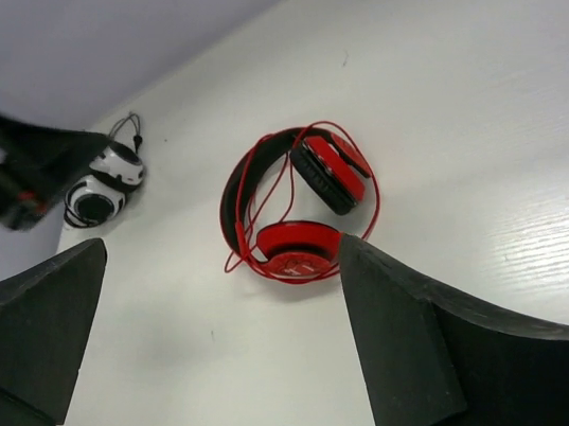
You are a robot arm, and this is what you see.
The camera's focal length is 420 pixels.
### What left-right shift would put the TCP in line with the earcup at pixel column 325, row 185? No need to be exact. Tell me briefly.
Should be 92 mm to the right.

